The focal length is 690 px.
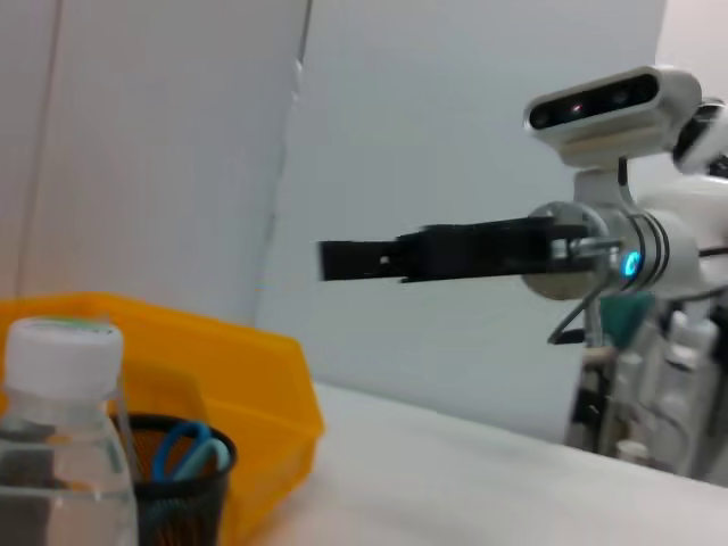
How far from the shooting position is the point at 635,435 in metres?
2.276

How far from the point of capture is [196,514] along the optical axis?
296 mm

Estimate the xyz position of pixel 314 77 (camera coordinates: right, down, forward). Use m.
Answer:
(-0.051, -0.244, 0.854)

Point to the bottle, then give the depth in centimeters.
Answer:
(63,445), 20.4 centimeters

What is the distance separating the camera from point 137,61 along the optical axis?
567mm

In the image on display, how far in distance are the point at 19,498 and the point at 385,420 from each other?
0.573 metres

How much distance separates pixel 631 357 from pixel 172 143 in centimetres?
185.5

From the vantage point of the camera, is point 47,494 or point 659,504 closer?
point 47,494

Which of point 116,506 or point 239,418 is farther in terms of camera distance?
point 239,418

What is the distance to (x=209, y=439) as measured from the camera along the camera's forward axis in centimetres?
34.0

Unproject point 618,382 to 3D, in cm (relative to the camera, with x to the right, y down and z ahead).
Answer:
(86.3, 35.3, 230.0)

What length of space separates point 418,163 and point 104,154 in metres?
0.387

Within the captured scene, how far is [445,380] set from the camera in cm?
82.7

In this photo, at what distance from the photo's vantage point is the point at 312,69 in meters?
0.854

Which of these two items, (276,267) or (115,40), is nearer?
(115,40)

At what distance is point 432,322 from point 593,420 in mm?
1703

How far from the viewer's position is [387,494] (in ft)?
1.847

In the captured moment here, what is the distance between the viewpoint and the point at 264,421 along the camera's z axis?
51.0 cm
